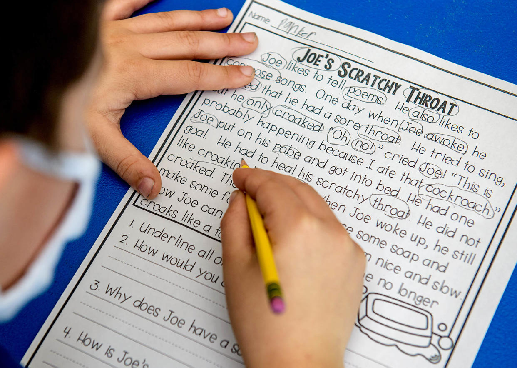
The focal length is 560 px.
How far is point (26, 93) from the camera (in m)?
0.206
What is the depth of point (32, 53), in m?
0.203
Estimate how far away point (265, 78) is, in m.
0.386
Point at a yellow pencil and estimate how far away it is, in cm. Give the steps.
Position in the image: (264, 254)
Edges: (241, 160), (279, 312)
Apparent span = √((279 - 241)² + (312 - 160)²) = 157 px
True span ≈ 7.8 cm
Distance = focal length × true span / apparent span = 560 × 7.8 / 157 = 27.8 cm
